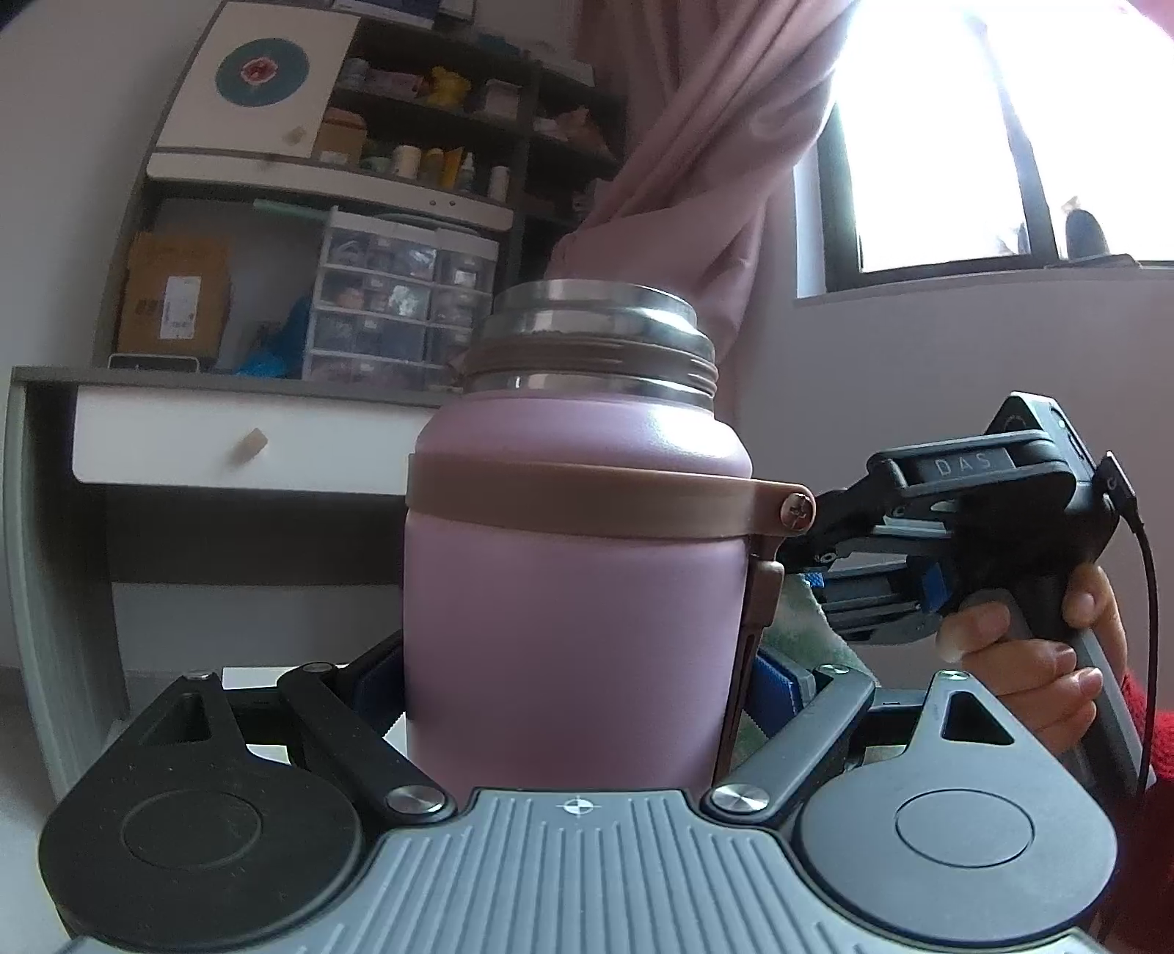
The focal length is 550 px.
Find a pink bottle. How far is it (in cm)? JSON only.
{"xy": [588, 525], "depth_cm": 7.8}
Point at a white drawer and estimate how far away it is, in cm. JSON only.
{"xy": [132, 435], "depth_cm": 52.7}
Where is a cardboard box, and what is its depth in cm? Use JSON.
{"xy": [177, 282], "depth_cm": 83.3}
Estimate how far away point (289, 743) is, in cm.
8.1
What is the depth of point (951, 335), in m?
0.67
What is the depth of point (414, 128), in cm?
109.4
